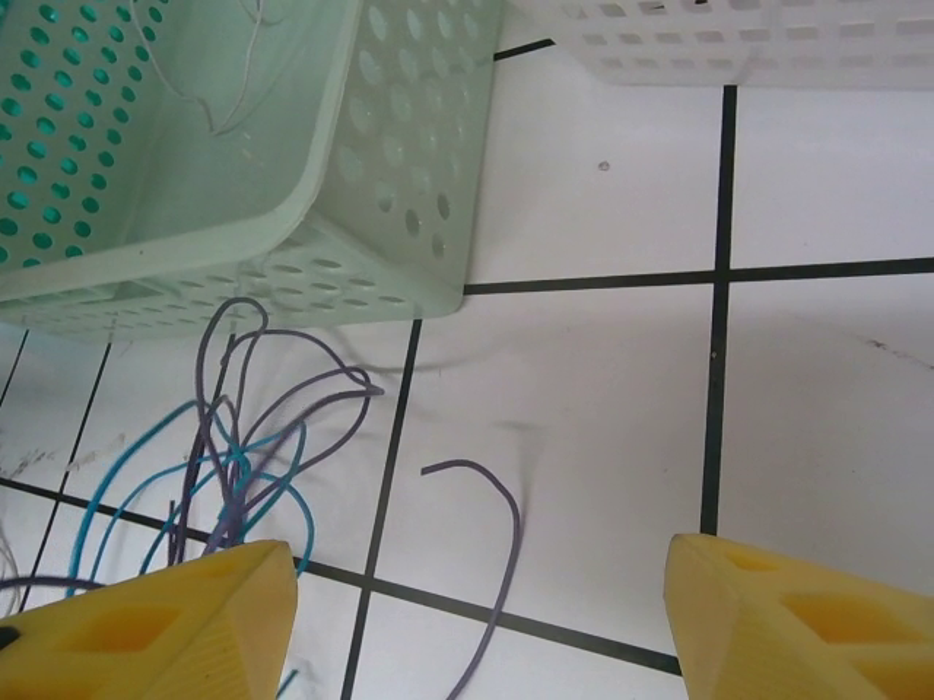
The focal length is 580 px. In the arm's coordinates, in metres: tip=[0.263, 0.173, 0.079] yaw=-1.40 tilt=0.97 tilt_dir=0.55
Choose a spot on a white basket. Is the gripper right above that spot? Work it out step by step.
White basket: at (634, 43)
Spot straight below the gripper: (608, 579)
Error right in the picture: about 0.034 m
Error up in the picture: about 0.134 m
Picture right, in the arm's axes = (cos(yaw), sin(yaw)) = (cos(-1.40), sin(-1.40)) = (0.170, -0.985)
Picture up, in the arm's axes = (-sin(yaw), cos(yaw)) = (0.985, 0.170)
Move = error right * picture right + error up * picture up = 0.034 * (0.170, -0.985) + 0.134 * (0.985, 0.170) = (0.138, -0.011) m
Goal = tip + move = (0.263, 0.173) + (0.138, -0.011) = (0.401, 0.162) m
Length of the move = sqrt(0.138^2 + (-0.011)^2) = 0.138 m
Lined up (within 0.02 m)? 0.138 >= 0.02, so no
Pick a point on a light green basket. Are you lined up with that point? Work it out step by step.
Light green basket: at (326, 210)
Spot straight below the gripper: (608, 579)
Error right in the picture: about -0.032 m
Error up in the picture: about 0.078 m
Picture right, in the arm's axes = (cos(yaw), sin(yaw)) = (cos(-1.40), sin(-1.40)) = (0.170, -0.985)
Picture up, in the arm's axes = (-sin(yaw), cos(yaw)) = (0.985, 0.170)
Move = error right * picture right + error up * picture up = -0.032 * (0.170, -0.985) + 0.078 * (0.985, 0.170) = (0.071, 0.045) m
Goal = tip + move = (0.263, 0.173) + (0.071, 0.045) = (0.334, 0.218) m
Length of the move = sqrt(0.071^2 + 0.045^2) = 0.084 m
Lined up (within 0.02 m)? 0.084 >= 0.02, so no
